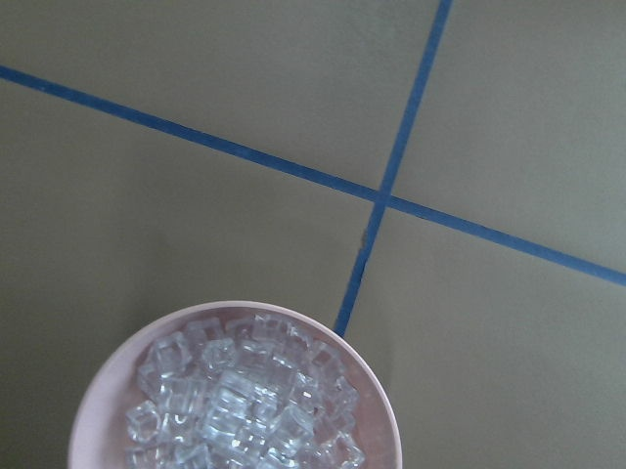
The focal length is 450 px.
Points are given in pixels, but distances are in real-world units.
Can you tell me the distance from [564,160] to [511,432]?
23.5cm

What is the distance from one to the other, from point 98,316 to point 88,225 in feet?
0.24

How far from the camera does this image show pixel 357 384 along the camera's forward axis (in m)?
0.32

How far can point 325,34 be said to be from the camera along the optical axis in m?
0.38

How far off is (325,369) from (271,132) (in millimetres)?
194

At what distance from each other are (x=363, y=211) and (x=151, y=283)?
184mm

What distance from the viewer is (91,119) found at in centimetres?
36.9

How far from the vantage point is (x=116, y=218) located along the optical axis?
0.37 m

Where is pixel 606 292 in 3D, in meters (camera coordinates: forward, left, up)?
(0.386, -0.251, -0.051)

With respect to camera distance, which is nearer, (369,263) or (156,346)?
(156,346)

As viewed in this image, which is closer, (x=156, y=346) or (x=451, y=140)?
(x=156, y=346)

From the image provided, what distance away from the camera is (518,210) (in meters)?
0.38

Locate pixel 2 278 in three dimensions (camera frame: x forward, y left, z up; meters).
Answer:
(0.365, 0.252, -0.037)

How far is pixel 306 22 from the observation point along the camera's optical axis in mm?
377

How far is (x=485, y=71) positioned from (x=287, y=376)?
297mm

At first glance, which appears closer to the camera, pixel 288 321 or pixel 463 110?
pixel 288 321

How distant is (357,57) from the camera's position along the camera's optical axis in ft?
1.24

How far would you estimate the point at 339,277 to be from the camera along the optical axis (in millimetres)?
376

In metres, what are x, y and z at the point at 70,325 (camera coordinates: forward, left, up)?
(0.367, 0.197, -0.076)

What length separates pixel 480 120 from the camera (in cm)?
38.2

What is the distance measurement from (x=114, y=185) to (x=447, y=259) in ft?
0.92
